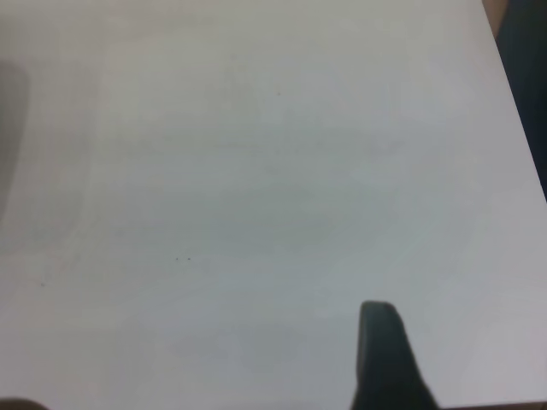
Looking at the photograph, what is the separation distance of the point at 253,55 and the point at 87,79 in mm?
167

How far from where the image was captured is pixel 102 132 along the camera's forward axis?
1.602 ft

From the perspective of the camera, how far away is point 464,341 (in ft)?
1.378

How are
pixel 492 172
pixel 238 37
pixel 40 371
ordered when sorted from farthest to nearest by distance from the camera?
1. pixel 238 37
2. pixel 492 172
3. pixel 40 371

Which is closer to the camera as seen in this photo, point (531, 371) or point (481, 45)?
point (531, 371)

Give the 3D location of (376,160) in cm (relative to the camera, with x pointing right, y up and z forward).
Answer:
(10.1, 4.6, 49.1)

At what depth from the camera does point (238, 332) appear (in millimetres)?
413

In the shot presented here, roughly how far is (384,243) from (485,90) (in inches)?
8.16

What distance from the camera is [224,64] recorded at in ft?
1.744

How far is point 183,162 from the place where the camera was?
1.570 ft

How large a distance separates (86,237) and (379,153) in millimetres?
276

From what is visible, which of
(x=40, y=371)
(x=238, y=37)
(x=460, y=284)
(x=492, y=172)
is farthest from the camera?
(x=238, y=37)

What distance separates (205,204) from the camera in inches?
18.16

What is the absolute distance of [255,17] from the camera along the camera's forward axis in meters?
0.561

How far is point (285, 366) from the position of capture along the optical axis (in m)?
0.404

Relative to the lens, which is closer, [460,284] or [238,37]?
[460,284]

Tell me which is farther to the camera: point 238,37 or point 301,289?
point 238,37

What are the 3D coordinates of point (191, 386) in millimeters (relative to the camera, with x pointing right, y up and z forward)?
(-59, -134, 394)

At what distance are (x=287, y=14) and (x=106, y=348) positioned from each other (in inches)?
15.18

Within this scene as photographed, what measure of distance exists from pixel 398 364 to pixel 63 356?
363mm

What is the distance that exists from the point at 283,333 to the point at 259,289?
0.040 meters

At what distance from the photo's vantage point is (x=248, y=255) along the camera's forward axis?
0.442 meters

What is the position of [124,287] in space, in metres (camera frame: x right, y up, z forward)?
(-0.118, -0.064, 0.425)
